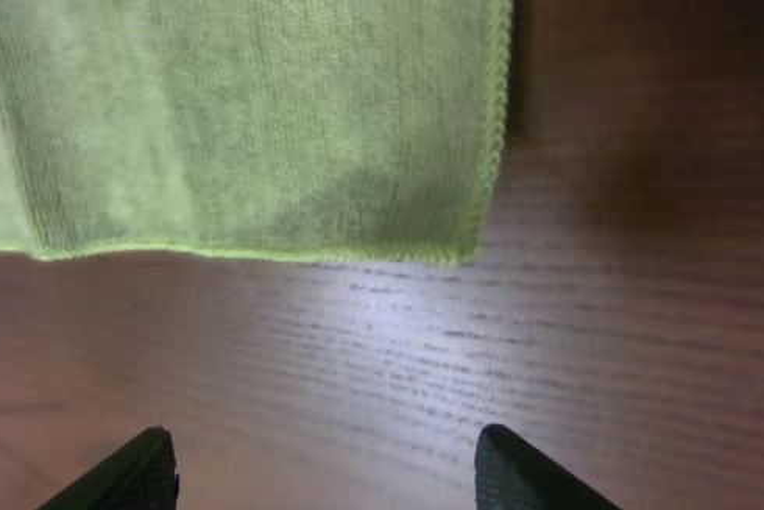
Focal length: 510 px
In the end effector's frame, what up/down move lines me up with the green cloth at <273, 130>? up: 0.051 meters
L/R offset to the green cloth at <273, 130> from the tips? left: 0.013 meters
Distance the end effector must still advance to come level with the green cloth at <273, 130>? ~0.067 meters
